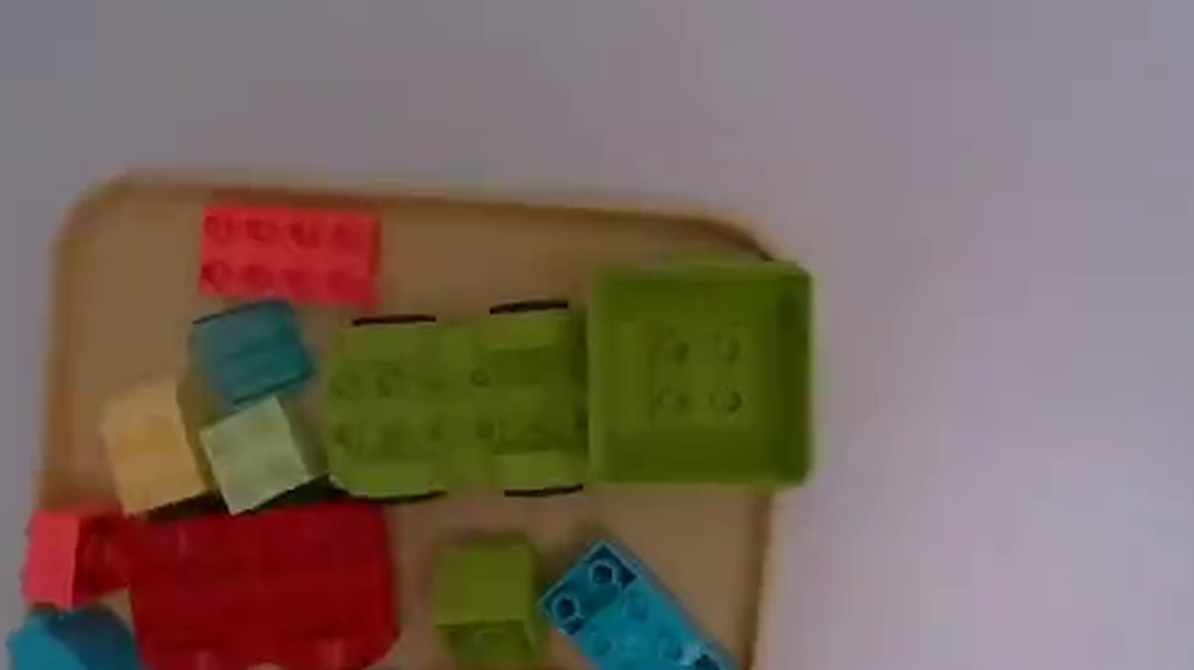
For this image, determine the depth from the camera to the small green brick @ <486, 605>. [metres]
Approx. 0.303 m
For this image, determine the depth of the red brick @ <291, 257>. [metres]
Approx. 0.329 m
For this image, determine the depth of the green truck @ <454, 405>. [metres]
Approx. 0.307 m
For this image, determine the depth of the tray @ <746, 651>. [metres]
Approx. 0.318 m
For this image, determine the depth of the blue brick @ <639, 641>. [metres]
Approx. 0.303 m
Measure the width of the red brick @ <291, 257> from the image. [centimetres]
Approx. 3.3 cm
